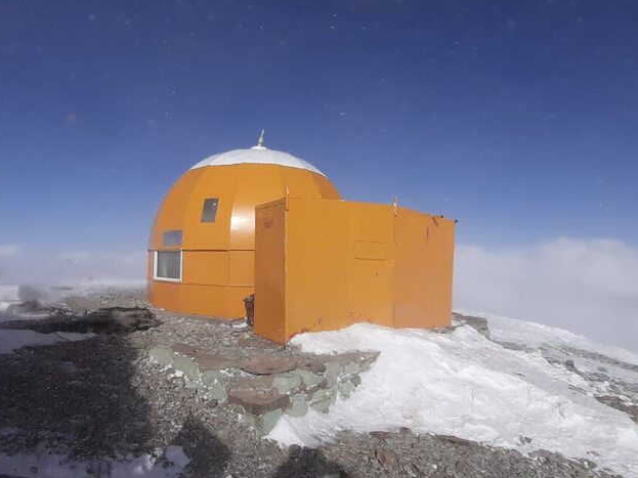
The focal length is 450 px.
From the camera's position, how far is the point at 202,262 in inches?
491

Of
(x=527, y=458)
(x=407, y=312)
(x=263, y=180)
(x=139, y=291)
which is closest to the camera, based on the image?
(x=527, y=458)

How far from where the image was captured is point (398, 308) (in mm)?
10304

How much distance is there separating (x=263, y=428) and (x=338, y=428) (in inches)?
43.8

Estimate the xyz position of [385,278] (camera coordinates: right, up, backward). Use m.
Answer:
(1.43, -0.88, -10.01)

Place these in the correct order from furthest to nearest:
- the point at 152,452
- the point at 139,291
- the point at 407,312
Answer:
the point at 139,291
the point at 407,312
the point at 152,452

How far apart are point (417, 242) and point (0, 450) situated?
29.0 feet

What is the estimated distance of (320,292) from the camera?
8986mm

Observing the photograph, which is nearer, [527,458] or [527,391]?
[527,458]

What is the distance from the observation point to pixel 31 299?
50.7 ft

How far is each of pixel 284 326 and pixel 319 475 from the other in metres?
3.84

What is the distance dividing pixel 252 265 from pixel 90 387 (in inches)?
241

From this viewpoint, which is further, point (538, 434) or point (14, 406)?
point (538, 434)

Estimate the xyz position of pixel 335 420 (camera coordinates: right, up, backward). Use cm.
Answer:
(22, -261, -650)

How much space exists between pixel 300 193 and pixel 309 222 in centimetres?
453

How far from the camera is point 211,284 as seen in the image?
12294mm

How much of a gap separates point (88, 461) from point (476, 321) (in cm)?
1236

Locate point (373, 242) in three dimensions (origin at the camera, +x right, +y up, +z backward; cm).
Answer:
(114, -8, -982)

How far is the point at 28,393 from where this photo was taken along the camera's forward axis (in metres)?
5.95

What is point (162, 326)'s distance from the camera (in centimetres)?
1008

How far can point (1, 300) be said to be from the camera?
15747mm

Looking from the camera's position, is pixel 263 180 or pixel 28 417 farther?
pixel 263 180

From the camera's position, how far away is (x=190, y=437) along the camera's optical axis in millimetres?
5431
